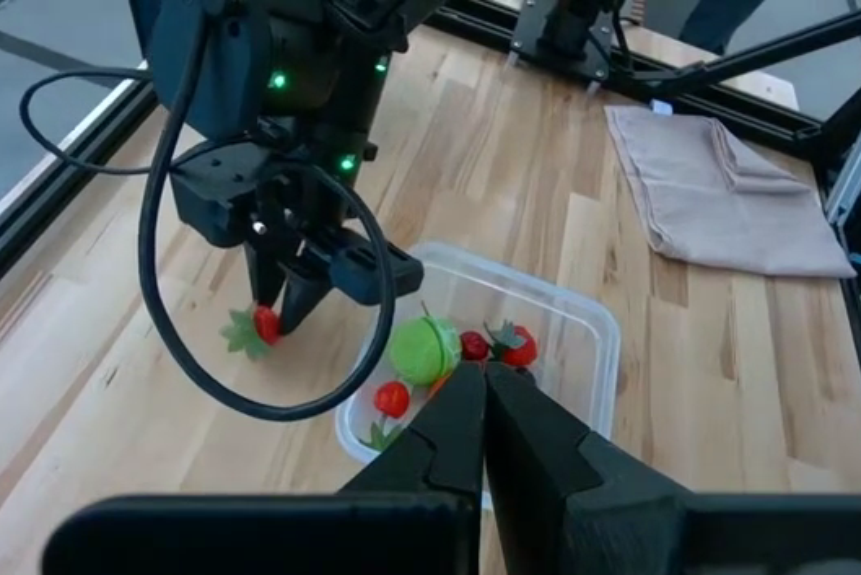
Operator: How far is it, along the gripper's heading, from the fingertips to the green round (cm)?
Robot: 26
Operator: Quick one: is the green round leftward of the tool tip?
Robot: Yes
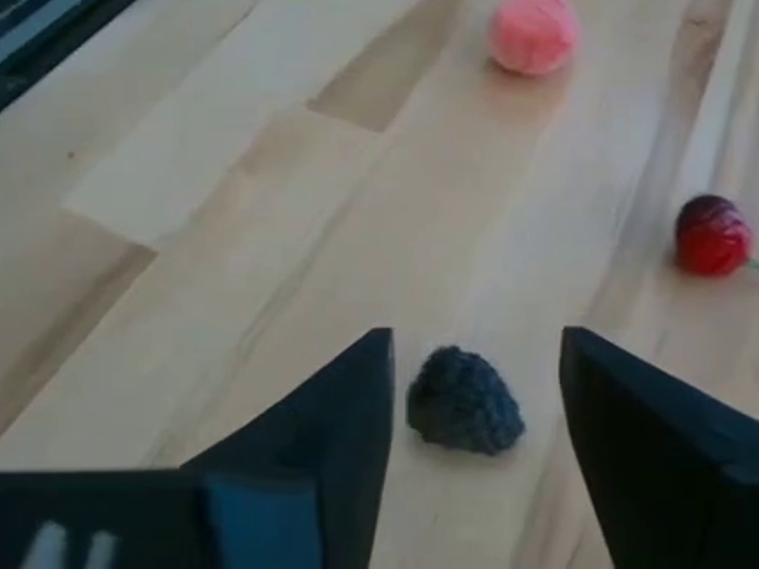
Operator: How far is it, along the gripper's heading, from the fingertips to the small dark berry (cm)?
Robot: 1
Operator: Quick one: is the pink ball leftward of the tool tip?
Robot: No
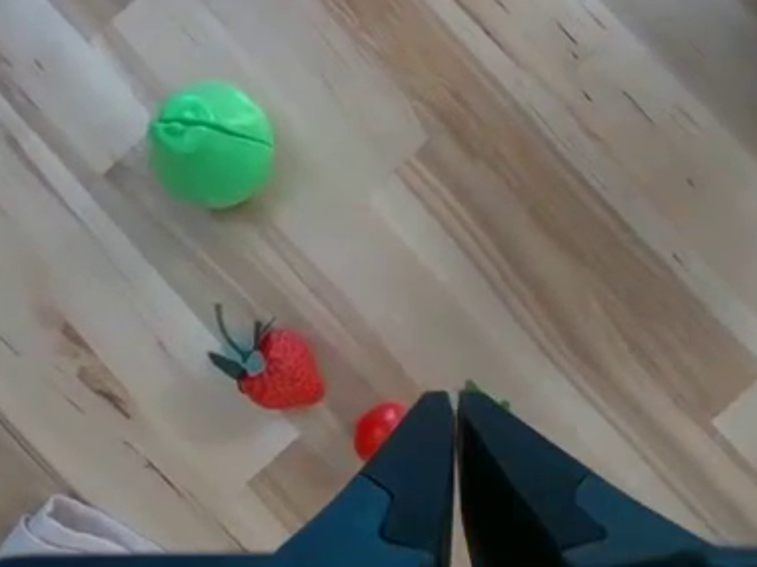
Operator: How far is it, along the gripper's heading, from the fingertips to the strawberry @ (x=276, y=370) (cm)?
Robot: 14
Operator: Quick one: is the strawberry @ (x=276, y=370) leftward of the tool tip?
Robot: Yes
